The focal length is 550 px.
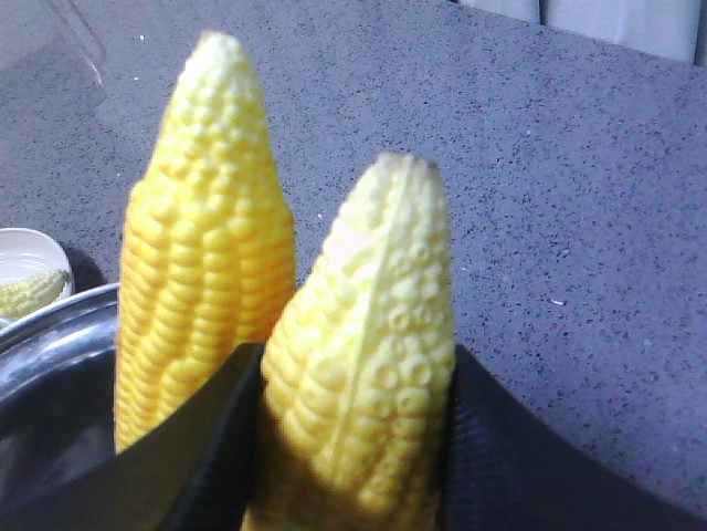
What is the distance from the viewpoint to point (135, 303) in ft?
0.408

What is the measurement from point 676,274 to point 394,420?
0.256 metres

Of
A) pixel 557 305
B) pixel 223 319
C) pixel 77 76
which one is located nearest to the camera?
pixel 223 319

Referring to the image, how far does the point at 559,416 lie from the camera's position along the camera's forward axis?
265 millimetres

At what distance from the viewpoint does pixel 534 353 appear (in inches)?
11.29

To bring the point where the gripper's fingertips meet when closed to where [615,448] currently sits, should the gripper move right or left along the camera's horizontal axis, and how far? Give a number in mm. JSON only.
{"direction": "right", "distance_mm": 118}

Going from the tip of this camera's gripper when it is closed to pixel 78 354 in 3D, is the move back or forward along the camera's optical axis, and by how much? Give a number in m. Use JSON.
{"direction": "forward", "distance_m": 0.085}

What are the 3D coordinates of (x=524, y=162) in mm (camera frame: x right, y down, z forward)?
(113, -57, 367)

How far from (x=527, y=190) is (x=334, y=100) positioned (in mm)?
190

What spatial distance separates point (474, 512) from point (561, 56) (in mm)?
401

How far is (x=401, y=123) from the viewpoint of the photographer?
42.2cm

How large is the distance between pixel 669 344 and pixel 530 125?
0.581 ft

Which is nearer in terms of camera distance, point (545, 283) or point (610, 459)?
point (610, 459)

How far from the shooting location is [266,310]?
0.124 metres

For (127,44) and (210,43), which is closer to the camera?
(210,43)

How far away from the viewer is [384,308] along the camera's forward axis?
0.315 ft

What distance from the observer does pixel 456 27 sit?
47.8 cm

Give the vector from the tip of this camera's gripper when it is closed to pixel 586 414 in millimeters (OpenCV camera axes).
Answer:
(110, 49, 142)

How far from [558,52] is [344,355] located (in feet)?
1.314

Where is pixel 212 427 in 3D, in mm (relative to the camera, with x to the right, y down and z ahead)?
(-21, 27, 83)

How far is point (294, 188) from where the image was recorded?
408mm

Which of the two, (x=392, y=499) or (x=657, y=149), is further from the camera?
(x=657, y=149)

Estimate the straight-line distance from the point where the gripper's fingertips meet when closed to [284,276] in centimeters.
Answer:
2.9

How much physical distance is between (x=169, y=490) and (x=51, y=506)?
13mm

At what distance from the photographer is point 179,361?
0.410 feet

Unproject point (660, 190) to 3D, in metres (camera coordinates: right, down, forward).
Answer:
(0.180, -0.033, 0.327)

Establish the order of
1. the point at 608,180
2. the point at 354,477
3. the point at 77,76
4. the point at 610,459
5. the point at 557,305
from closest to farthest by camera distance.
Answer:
the point at 354,477 < the point at 610,459 < the point at 557,305 < the point at 608,180 < the point at 77,76
